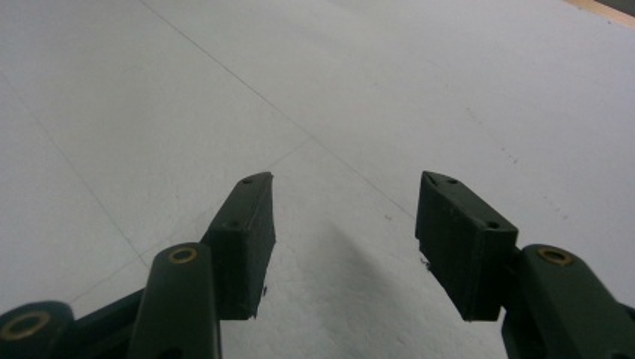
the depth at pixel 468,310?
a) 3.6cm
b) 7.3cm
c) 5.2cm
b
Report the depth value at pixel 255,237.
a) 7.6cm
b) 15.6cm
a
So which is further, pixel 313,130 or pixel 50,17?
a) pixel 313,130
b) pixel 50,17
b
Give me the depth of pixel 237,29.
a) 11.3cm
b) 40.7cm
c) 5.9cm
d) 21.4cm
d
